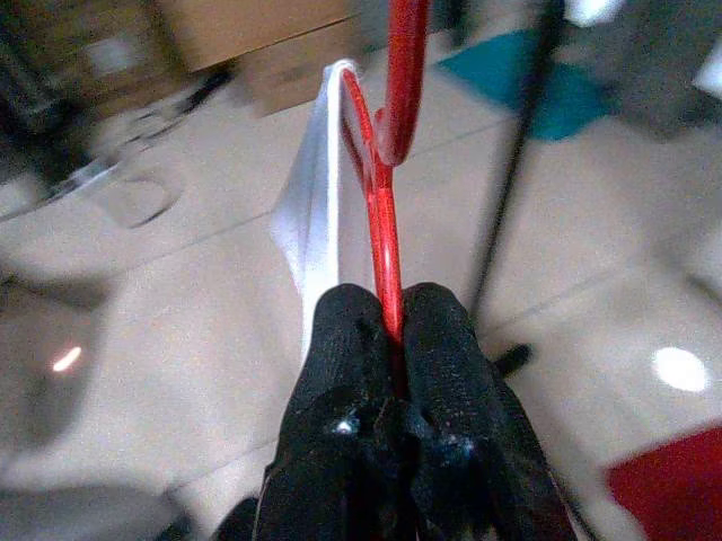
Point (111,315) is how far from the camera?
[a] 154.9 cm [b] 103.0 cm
b
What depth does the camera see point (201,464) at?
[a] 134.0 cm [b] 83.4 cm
b
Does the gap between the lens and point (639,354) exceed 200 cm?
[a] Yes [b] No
b
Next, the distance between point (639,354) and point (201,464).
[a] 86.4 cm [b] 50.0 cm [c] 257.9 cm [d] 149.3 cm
a
